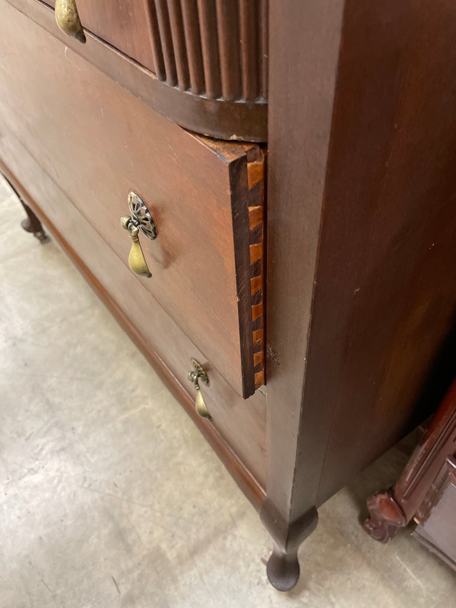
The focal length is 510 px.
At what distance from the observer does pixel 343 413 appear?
0.53 meters

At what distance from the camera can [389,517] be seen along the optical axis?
81cm

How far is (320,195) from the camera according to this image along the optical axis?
270 millimetres

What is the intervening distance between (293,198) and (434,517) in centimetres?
62

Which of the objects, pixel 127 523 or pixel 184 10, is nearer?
pixel 184 10

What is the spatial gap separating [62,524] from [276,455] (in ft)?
1.98

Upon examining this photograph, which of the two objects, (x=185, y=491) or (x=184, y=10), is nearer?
(x=184, y=10)

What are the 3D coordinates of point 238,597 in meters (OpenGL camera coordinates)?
(0.02, -0.50, -0.85)

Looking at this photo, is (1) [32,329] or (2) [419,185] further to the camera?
(1) [32,329]

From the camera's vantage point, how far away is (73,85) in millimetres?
436

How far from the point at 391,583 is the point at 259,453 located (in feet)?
1.33

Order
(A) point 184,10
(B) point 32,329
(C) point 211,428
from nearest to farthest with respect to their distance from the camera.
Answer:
(A) point 184,10 → (C) point 211,428 → (B) point 32,329

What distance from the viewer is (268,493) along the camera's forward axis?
0.68 m

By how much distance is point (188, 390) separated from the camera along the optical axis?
84 centimetres

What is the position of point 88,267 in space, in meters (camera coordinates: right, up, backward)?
(-0.29, 0.08, -1.04)

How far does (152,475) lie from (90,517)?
0.46 ft

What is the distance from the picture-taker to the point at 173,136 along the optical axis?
32 cm

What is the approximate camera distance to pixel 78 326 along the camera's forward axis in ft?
4.22

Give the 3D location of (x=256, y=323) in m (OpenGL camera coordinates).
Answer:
(0.02, -0.02, -0.40)

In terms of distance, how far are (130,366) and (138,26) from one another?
3.21 feet

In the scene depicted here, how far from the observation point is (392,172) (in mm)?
293

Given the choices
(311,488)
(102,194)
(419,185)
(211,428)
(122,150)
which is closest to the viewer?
(419,185)

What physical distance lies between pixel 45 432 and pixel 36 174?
56 centimetres
